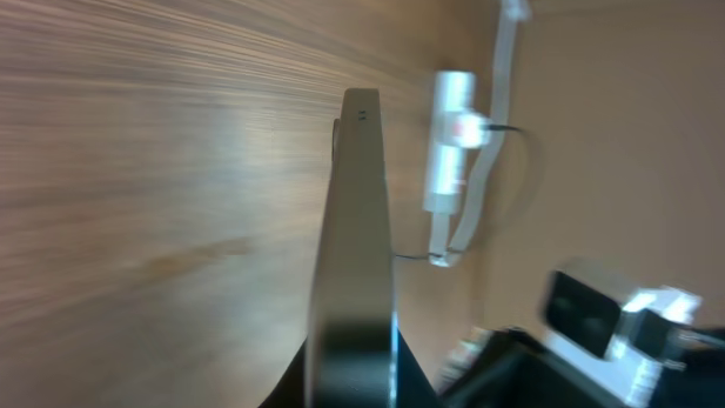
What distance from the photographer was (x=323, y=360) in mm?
58

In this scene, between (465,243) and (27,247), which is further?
(465,243)

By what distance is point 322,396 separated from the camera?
0.188 feet

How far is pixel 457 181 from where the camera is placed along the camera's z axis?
57.2cm

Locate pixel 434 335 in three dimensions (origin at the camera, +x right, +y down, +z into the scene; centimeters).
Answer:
(12.8, 23.6, 68.2)

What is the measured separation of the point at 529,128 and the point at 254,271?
76.5 cm

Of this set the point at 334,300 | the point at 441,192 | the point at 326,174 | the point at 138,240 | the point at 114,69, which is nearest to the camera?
the point at 334,300

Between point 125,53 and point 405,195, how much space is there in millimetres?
352

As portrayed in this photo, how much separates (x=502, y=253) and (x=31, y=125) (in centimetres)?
93.1

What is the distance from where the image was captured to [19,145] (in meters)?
0.162

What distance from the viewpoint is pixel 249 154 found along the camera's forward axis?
267 millimetres

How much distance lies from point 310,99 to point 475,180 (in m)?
0.496

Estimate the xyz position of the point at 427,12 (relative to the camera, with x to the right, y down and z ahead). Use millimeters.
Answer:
(78, -231, 458)

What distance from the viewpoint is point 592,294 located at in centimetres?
20.1

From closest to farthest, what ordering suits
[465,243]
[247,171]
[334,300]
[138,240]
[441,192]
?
[334,300] → [138,240] → [247,171] → [441,192] → [465,243]

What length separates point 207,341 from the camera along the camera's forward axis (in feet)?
0.859

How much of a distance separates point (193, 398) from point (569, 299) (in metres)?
0.251

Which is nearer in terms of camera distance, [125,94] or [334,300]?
[334,300]

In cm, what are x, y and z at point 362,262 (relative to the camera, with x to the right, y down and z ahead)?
(0.0, 1.1, 6.8)

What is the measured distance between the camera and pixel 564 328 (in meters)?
0.219

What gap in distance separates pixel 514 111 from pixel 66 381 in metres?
0.896

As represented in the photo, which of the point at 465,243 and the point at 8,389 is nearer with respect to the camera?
the point at 8,389

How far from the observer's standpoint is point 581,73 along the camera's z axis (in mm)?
789
